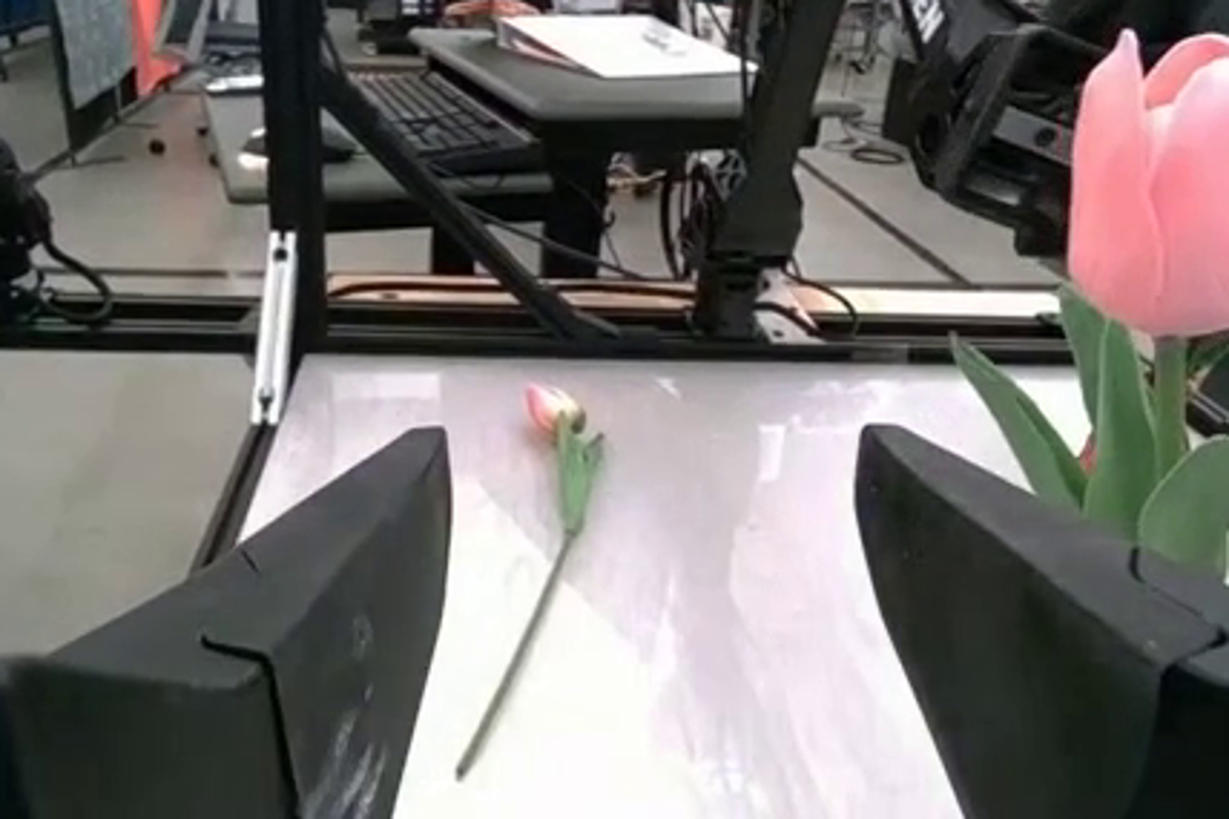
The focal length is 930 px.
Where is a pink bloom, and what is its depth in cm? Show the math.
Pixel: (1178, 150)
Edges: (1177, 44), (1177, 334)
Size in the image = 334 − 44 = 290 px
Actual size ≈ 4.5 cm
Depth = focal length × actual size ÷ size in the image = 930 × 4.5 ÷ 290 = 14.4 cm
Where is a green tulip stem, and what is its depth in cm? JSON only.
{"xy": [1167, 349], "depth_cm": 16.0}
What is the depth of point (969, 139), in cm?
28.2
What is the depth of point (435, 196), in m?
0.73
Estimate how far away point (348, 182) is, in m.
0.96
